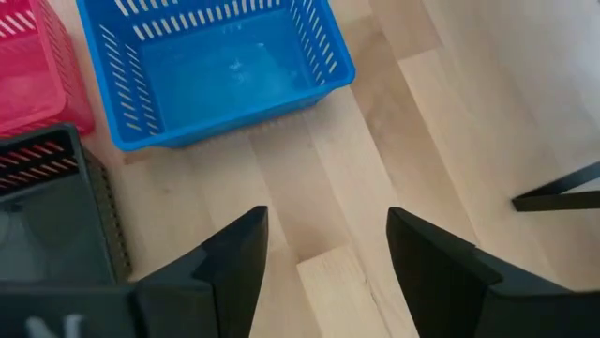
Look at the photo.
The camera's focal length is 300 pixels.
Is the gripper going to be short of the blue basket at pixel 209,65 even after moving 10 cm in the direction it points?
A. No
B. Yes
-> B.
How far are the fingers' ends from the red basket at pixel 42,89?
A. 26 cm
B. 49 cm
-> A.
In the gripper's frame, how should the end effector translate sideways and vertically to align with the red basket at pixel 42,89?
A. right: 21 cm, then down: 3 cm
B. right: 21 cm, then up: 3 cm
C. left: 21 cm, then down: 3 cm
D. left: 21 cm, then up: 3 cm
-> D.
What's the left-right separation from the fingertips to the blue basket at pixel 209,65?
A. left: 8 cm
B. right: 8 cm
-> A.
